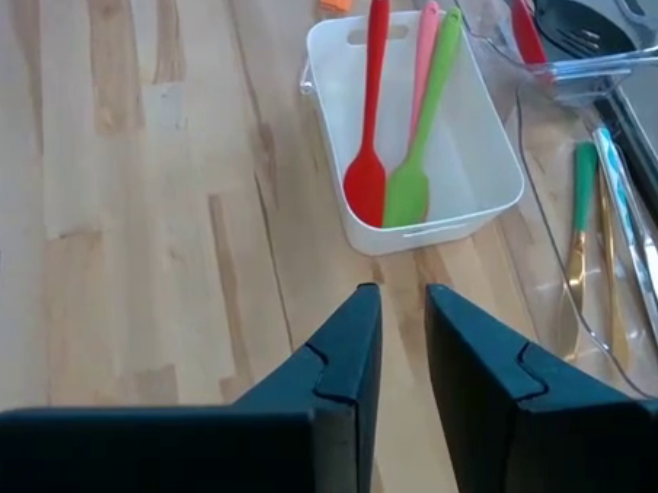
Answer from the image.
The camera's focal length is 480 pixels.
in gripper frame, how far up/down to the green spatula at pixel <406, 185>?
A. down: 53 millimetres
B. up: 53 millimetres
A

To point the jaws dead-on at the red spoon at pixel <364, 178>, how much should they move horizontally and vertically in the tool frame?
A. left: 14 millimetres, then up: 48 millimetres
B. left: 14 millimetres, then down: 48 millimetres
B

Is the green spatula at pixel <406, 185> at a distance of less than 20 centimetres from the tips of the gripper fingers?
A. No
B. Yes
A

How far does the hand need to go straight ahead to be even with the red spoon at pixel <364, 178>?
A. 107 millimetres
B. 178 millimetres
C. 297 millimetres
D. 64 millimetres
C

